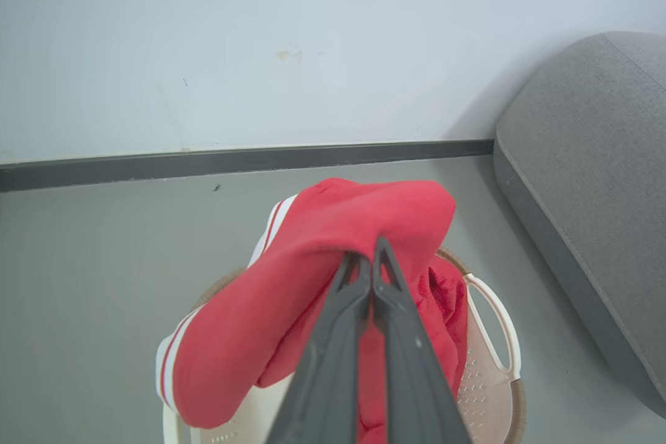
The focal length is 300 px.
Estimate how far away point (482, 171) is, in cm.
65.9
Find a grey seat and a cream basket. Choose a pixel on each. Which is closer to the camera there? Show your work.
Grey seat: pixel (637, 197), depth ≈ 36.5 cm
Cream basket: pixel (485, 398), depth ≈ 32.7 cm
Depths: 32.7 < 36.5
Answer: cream basket
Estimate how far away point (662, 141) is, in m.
0.340
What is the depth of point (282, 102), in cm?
42.7
